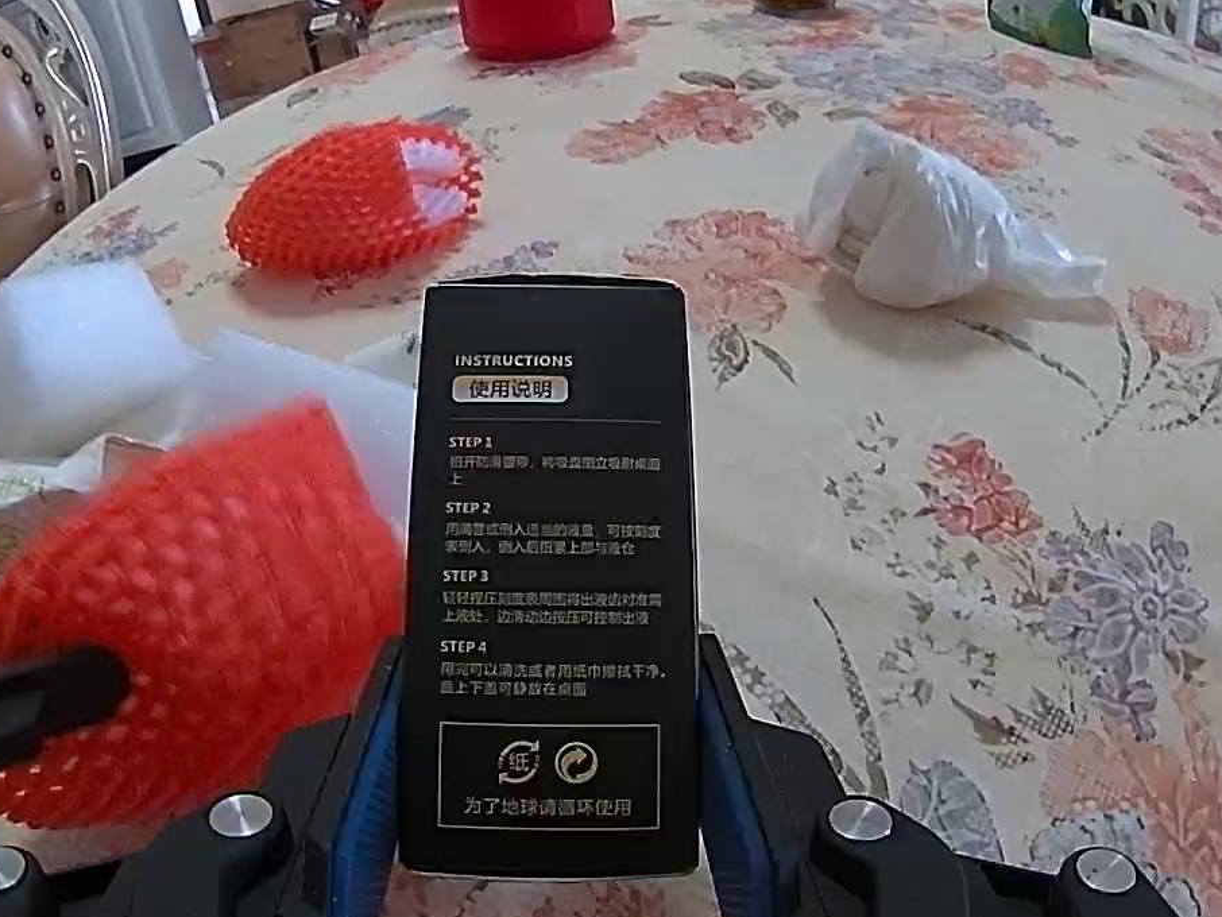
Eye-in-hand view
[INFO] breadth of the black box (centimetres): 3.7
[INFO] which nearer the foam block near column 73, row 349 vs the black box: black box
